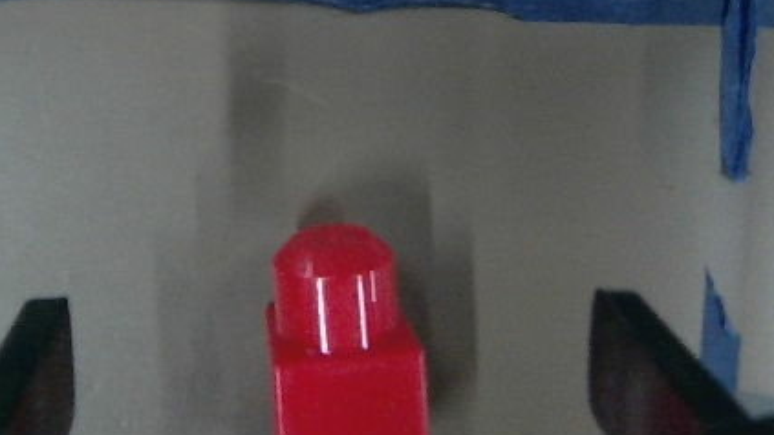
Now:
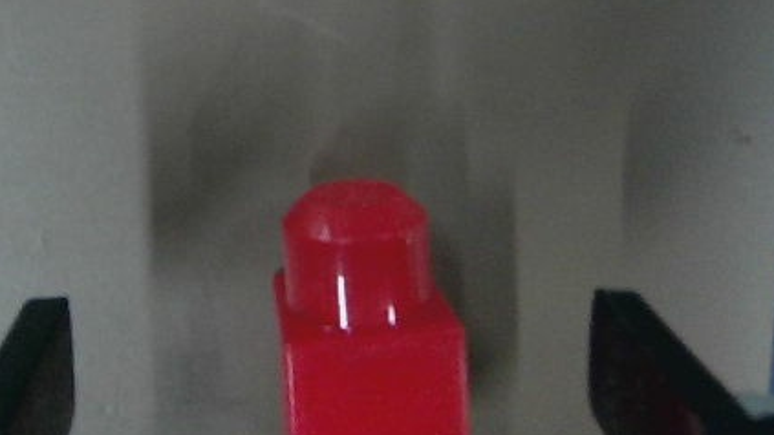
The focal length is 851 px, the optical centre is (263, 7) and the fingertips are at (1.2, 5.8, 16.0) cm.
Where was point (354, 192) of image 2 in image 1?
[333, 235]
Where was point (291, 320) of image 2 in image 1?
[280, 345]
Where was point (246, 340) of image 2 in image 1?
[242, 363]
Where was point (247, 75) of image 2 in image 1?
[244, 136]
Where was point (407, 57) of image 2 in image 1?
[379, 119]
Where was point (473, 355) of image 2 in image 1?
[434, 374]
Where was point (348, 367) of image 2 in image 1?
[327, 385]
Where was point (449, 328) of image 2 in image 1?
[412, 350]
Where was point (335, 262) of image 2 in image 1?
[317, 295]
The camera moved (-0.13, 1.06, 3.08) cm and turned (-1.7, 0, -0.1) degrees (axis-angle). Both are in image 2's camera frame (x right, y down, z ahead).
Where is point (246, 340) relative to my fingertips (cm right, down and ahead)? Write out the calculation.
In image 1: (242, 363)
Lens distortion: small
With the camera's turn undone = (242, 363) rotated by (1.7, 0, 0.1) degrees = (242, 334)
Parallax in y = 334 - 340 = -6 px, too small to triangulate
Depth ~ 17.5 cm
Right of the camera = (x - centre x) * depth / focal length = (246 - 263) * 17.5 / 851 = -0.3 cm
Down from the camera = (y - centre y) * depth / focal length = (340 - 7) * 17.5 / 851 = 6.8 cm
From the fingertips = (right, down, depth) - fingertips = (-0.3, 6.8, 17.5) - (1.2, 5.8, 16.0) = (-1.5, 1.0, 1.5) cm
Is that point where the fingertips would close? maybe
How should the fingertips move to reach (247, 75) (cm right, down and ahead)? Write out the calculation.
In image 1: (244, 136)
Lens distortion: small
With the camera's turn undone = (244, 136) rotated by (1.7, 0, 0.1) degrees = (244, 110)
Parallax in y = 110 - 75 = 35 px
Pixels from centre = 110 - 7 = 103 px
Depth = (focal length * move down - pixels from centre * move ahead) / parallax = (851 * 1.06 - 103 * 3.08) / 35 = (902.06 - 317.24) / 35 = 584.82 / 35 = 16.7 cm
Right of the camera = (x - centre x) * depth / focal length = (247 - 263) * 16.7 / 851 = -0.3 cm
Down from the camera = (y - centre y) * depth / focal length = (75 - 7) * 16.7 / 851 = 1.3 cm
From the fingertips = (right, down, depth) - fingertips = (-0.3, 1.3, 16.7) - (1.2, 5.8, 16.0) = (-1.5, -4.5, 0.7) cm
Is that point where the fingertips would close? no
